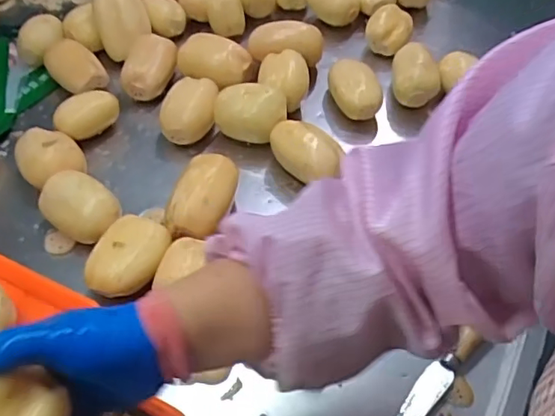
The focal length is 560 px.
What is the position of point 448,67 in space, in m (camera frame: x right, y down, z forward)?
(0.247, -0.203, 0.802)

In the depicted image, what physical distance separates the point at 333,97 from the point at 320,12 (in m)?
0.206

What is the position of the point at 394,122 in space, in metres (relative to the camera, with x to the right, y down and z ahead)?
(0.171, -0.125, 0.811)

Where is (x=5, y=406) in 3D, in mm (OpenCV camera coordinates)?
(-160, 117, 326)

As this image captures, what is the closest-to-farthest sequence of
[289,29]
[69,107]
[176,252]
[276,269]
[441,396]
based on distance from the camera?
[276,269] → [441,396] → [176,252] → [69,107] → [289,29]

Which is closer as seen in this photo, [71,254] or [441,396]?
[441,396]

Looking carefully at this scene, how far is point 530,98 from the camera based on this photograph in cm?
28.5

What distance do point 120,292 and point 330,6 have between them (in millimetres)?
591

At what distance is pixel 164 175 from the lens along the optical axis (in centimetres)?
74.4

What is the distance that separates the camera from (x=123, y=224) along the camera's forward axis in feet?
2.058

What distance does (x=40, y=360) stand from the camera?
0.332 m

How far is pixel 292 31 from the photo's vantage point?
82.8 cm

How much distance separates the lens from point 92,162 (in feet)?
2.477

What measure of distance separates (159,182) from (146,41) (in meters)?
0.240

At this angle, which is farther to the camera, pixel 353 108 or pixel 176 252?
pixel 353 108

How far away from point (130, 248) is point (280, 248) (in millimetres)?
306

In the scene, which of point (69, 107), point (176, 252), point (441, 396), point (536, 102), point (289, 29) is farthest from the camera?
point (289, 29)

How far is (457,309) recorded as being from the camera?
0.352 meters

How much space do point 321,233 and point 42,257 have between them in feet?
1.402

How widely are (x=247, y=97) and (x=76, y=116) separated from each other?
0.230m

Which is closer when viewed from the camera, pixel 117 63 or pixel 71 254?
pixel 71 254

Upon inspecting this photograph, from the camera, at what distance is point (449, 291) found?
34.6cm

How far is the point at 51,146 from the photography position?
0.688 meters
